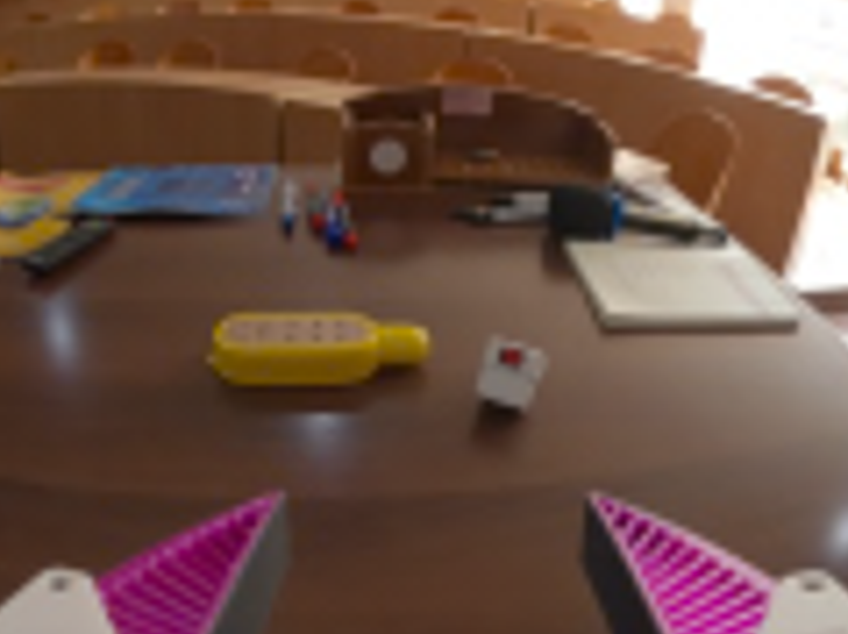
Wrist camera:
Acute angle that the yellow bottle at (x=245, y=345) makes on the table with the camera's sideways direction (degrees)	8 degrees
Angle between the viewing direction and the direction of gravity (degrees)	57 degrees
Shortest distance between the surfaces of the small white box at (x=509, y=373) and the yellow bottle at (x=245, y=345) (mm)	61 millimeters
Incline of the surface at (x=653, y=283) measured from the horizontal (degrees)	1 degree
